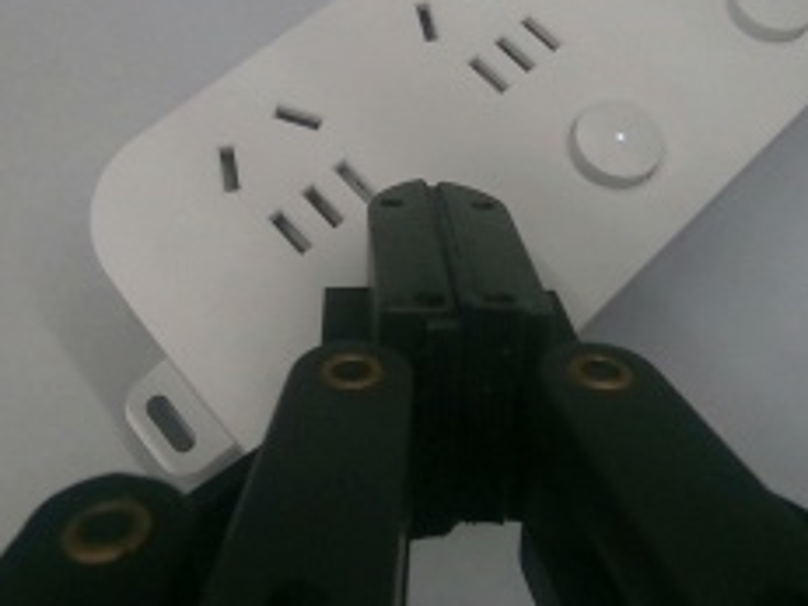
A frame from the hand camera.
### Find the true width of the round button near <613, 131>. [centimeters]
1.4 centimeters.

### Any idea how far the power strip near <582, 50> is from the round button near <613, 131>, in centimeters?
1.6 centimeters.

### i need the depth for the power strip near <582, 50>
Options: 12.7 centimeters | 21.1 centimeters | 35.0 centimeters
12.7 centimeters

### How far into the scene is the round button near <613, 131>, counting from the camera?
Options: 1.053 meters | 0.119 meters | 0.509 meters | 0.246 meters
0.119 meters

